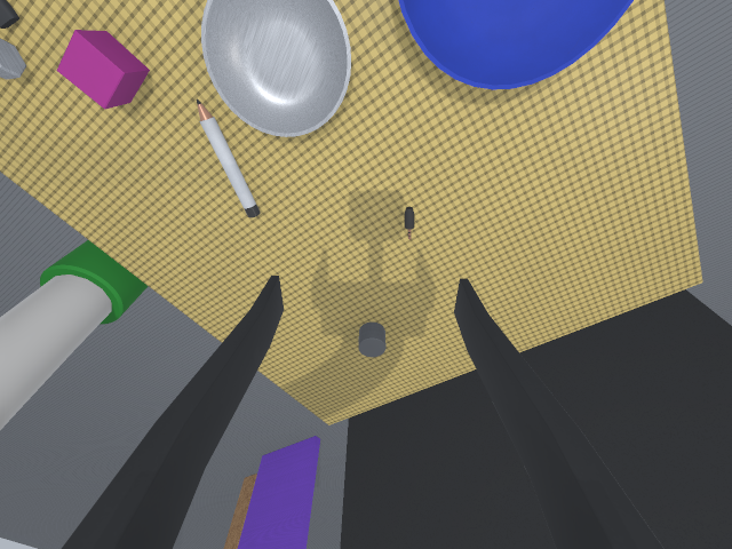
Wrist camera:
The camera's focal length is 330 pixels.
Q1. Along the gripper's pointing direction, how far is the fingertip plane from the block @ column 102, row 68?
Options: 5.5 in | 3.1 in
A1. 5.5 in

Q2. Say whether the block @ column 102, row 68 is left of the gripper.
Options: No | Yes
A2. Yes

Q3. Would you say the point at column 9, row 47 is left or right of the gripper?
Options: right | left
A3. left

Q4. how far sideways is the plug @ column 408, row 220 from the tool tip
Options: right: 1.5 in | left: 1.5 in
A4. right: 1.5 in

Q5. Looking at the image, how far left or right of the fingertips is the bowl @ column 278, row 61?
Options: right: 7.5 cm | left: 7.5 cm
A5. left: 7.5 cm

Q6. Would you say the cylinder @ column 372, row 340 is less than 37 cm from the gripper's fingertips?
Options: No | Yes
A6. Yes

